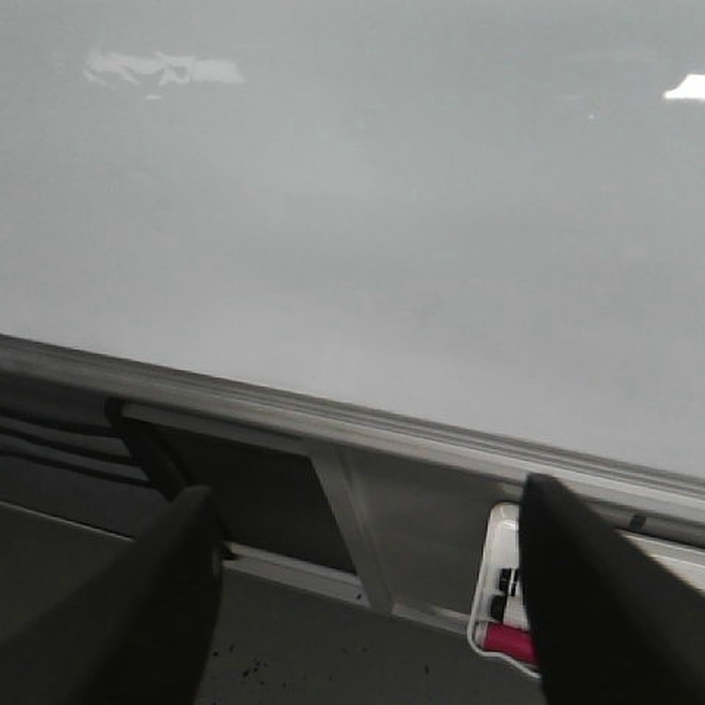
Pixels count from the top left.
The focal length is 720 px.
(1) Homework: in the wrist camera image, how far above or below the gripper axis is the marker located at x=497, y=638 (millimeters)? Tell me briefly.
Solution: 218 mm down.
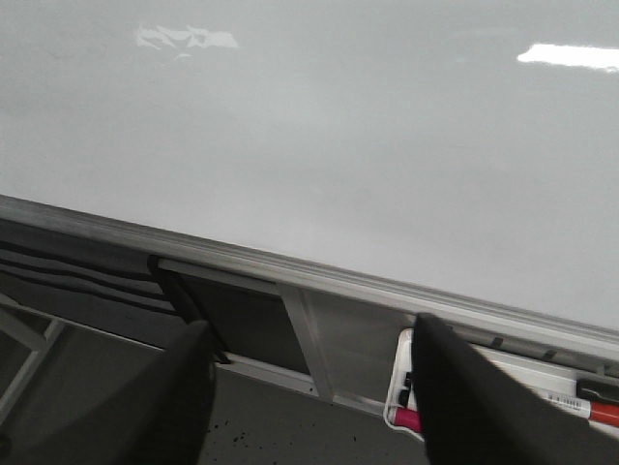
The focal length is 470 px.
(2) Homework: in the wrist camera image, how far above or below the gripper axis is the marker located at x=598, y=412 (millimeters)? Tell me briefly.
Solution: 200 mm down.
